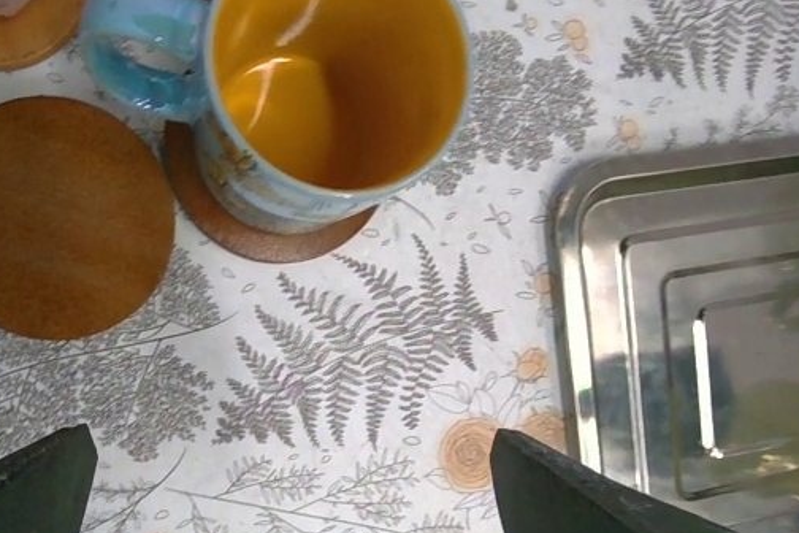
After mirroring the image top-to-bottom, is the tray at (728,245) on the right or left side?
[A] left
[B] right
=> B
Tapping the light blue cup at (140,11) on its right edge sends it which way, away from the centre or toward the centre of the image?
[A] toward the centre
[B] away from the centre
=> B
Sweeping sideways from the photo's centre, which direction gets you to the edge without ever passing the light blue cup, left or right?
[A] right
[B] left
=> A
